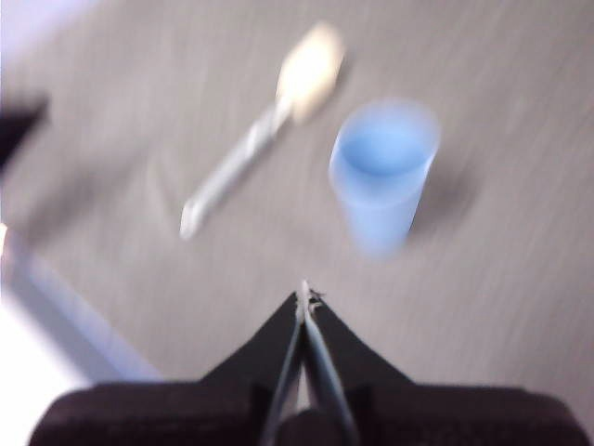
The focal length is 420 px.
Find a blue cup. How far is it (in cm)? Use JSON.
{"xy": [386, 144], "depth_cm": 36.9}
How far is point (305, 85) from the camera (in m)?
0.504
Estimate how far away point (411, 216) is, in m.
0.383
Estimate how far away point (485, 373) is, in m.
0.342
